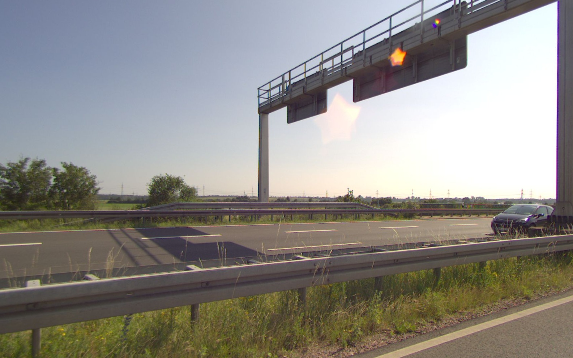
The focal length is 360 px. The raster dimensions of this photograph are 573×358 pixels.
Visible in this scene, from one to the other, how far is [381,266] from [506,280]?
2831 millimetres

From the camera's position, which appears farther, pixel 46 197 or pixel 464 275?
pixel 46 197

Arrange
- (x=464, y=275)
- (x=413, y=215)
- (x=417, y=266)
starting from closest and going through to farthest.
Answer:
(x=417, y=266)
(x=464, y=275)
(x=413, y=215)

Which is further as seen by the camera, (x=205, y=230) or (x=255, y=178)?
(x=255, y=178)

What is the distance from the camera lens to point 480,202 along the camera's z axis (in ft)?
113

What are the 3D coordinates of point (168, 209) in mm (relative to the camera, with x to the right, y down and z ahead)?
(-5739, 1417, 17195)

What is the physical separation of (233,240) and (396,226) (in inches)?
389

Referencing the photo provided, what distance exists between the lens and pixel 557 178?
8806 mm

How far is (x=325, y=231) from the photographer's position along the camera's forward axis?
15.3m

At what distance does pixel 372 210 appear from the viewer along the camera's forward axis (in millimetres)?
24698

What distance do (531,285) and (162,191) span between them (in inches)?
750

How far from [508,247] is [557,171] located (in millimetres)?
3944

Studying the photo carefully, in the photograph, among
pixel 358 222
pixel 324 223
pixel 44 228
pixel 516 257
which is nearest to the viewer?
pixel 516 257

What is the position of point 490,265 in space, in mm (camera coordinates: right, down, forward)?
(3737, 1523, 6506)

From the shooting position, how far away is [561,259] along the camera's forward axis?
24.4 feet

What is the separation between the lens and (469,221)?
22990 millimetres

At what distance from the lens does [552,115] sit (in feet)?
29.3

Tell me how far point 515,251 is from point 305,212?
16024mm

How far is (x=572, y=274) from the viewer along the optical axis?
6.87 meters

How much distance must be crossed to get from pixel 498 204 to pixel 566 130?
31.2 meters

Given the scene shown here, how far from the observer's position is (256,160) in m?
21.6

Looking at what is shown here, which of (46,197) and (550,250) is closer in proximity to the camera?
(550,250)

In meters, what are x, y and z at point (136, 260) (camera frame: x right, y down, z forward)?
(-3.58, 1.87, 8.39)
